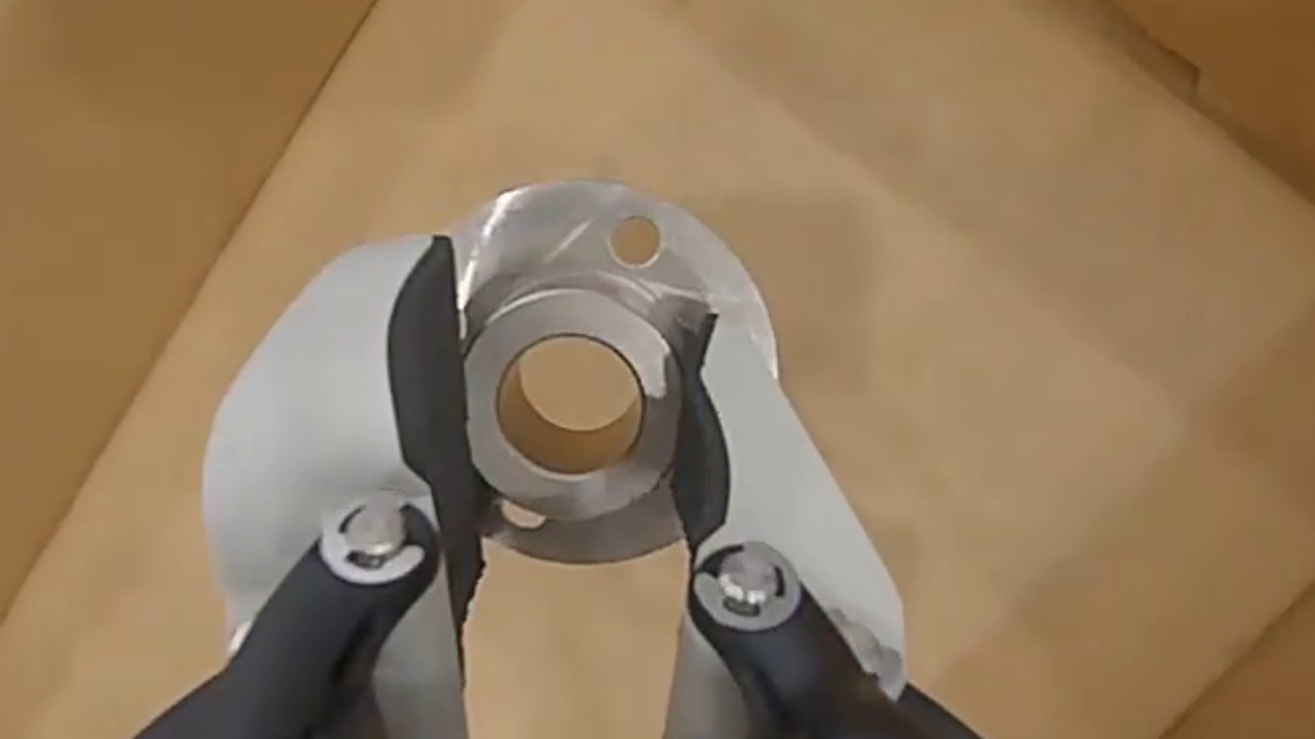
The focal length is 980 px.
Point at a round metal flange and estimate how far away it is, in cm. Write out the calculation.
Position in the image: (607, 265)
Edges: (604, 182), (636, 553)
Span in the image = √((636 − 604)² + (553 − 182)²) = 372 px
Real span ≈ 5.1 cm
Distance from the camera = focal length × real span / span in the image = 980 × 5.1 / 372 = 13.4 cm
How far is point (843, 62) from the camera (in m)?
0.173
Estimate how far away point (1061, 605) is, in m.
0.176
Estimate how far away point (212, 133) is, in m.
0.185
